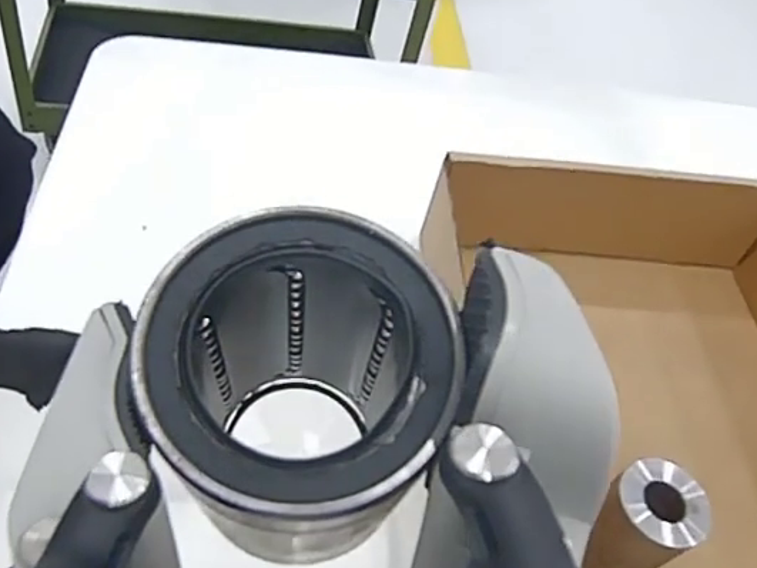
distance camera the linear bearing
Answer in a sentence.
Answer:
The linear bearing sits about 9.7 cm away.
width check, the linear bearing vs 2 cm: is it wider
Answer:
Yes.
